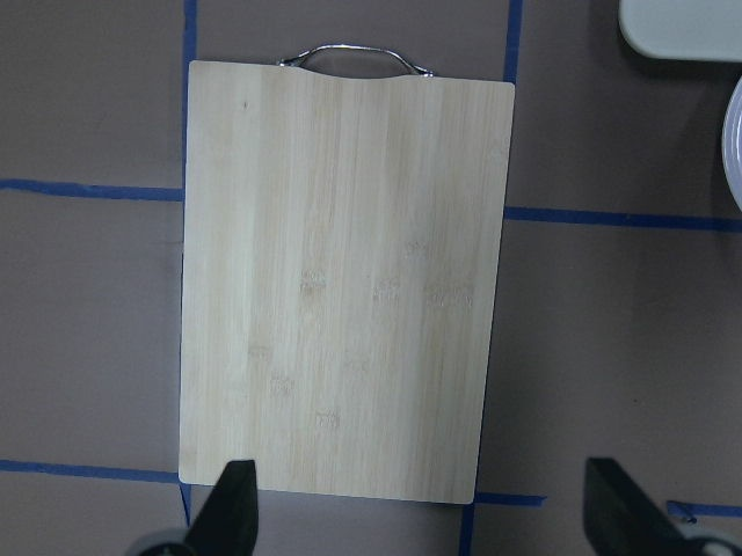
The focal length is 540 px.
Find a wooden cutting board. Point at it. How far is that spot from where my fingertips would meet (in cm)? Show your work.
Where the fingertips would meet: at (415, 472), depth ≈ 16.0 cm
Wooden cutting board: at (346, 197), depth ≈ 40.9 cm
Forward = object depth - fingertip depth = 40.9 - 16.0 = 24.9 cm
Right of the fingertips ≈ -3.4 cm
Down from the fingertips ≈ -12.0 cm
Distance = √(forward² + right² + down²) = √(24.9² + (-3.4)² + (-12.0)²) = 27.8 cm
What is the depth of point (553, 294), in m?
0.426
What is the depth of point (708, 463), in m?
0.443
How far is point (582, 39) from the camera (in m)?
0.399
